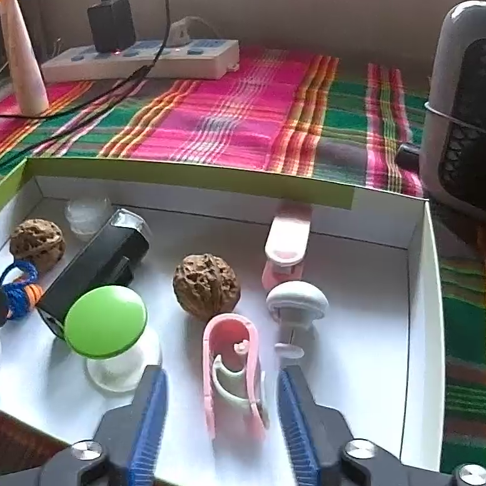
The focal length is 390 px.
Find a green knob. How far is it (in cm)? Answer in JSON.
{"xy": [108, 319], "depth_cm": 14.1}
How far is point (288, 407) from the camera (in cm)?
10.2
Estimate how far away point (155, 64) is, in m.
0.369
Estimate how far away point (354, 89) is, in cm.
34.0
